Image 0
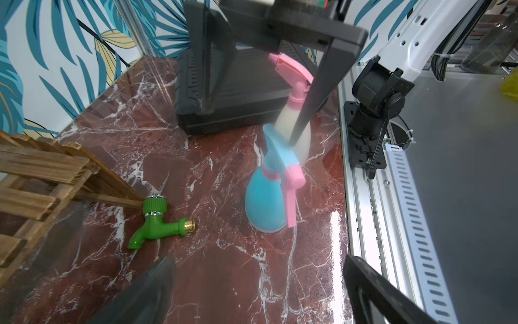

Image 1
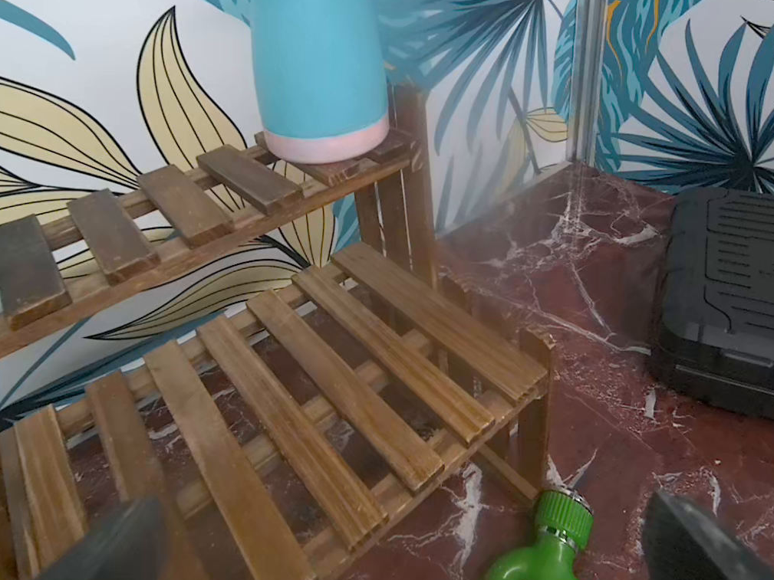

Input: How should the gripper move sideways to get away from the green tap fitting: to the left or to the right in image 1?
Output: Left
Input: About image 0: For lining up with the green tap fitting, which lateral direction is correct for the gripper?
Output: Left
